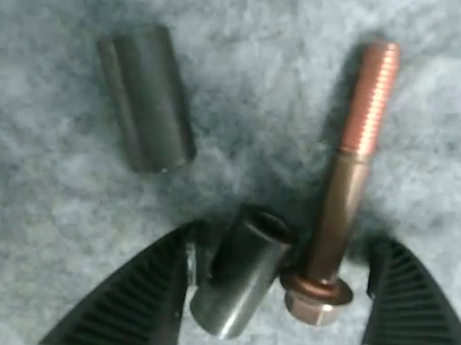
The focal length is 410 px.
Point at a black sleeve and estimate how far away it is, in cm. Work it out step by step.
Position in the image: (242, 271)
Opposite edges: (204, 328), (274, 214)
Size in pixels = sqrt((274 - 204)^2 + (328 - 214)^2) = 134 px
Physical size ≈ 4.0 cm
Depth = focal length * physical size / size in pixels = 410 * 4.0 / 134 = 12.2 cm
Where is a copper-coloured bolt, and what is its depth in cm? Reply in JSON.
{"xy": [348, 184], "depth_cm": 11.3}
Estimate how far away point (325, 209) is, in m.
0.12
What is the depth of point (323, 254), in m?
0.12
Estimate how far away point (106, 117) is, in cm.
12.3
